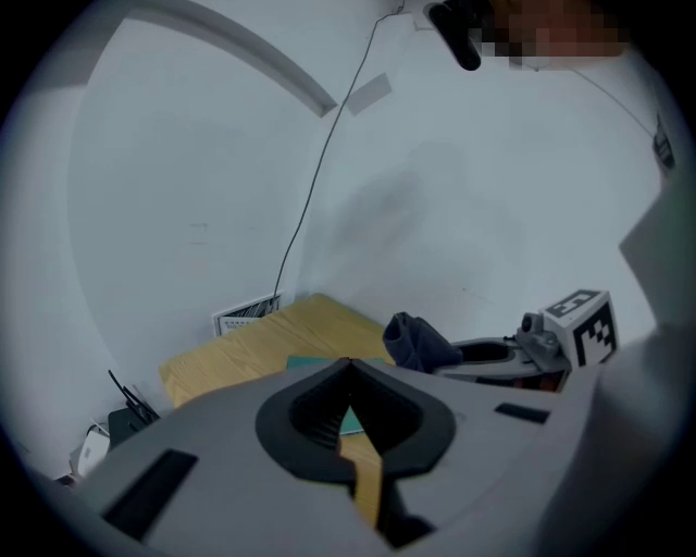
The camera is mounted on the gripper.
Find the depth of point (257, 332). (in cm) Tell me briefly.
Looking through the camera, point (257, 332) is about 41.3 cm away.
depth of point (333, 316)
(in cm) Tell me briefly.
From the lens, point (333, 316) is about 61.2 cm away.
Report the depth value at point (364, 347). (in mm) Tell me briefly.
The depth of point (364, 347) is 502 mm.
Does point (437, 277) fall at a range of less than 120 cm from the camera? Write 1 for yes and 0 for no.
1
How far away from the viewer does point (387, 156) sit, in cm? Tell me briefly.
The depth of point (387, 156) is 50.5 cm.
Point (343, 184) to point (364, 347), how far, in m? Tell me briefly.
A straight line from point (343, 184) to point (364, 347) would be 0.608 m long.
